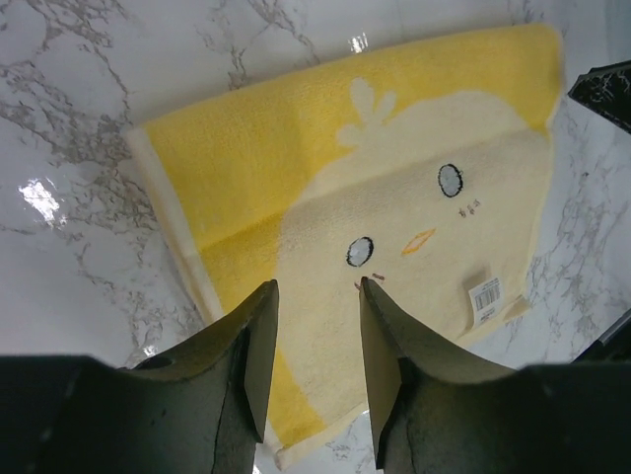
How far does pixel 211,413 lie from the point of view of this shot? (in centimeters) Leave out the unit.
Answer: 6.1
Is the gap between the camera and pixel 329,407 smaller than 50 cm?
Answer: yes
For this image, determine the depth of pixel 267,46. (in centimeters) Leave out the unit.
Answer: 17.8
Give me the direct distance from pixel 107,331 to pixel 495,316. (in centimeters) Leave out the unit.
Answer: 27.7
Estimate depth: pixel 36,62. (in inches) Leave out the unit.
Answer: 5.6
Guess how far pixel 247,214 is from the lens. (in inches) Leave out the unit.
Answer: 7.3
